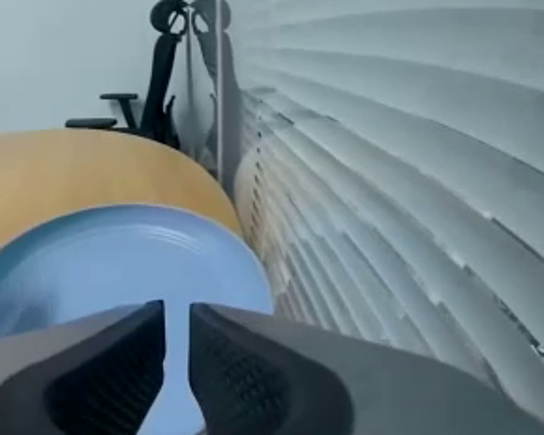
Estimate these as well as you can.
### Which has the larger depth value, the spot at pixel (227, 23) or the plate at (98, 270)? Answer in a sentence.
Between the spot at pixel (227, 23) and the plate at (98, 270), the object deeper in the scene is the spot at pixel (227, 23).

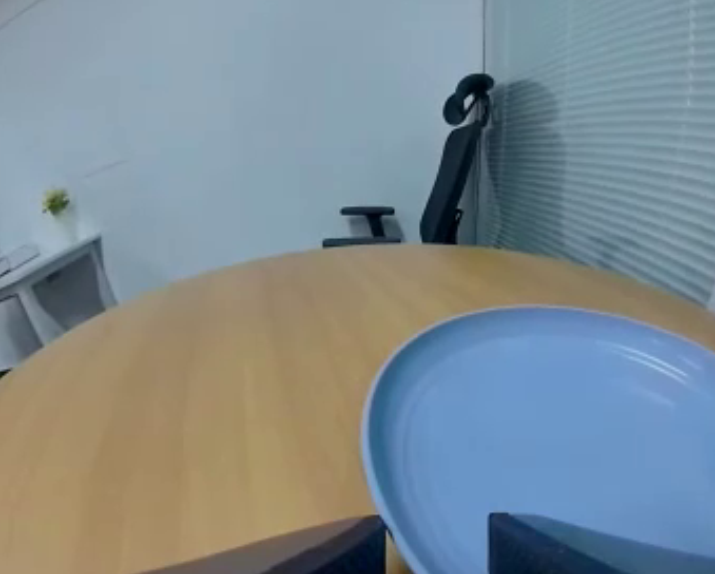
### Which has the larger depth value, the spot at pixel (602, 264) or the blue plate at (604, 442)? Answer in a sentence.
Between the spot at pixel (602, 264) and the blue plate at (604, 442), the object deeper in the scene is the spot at pixel (602, 264).

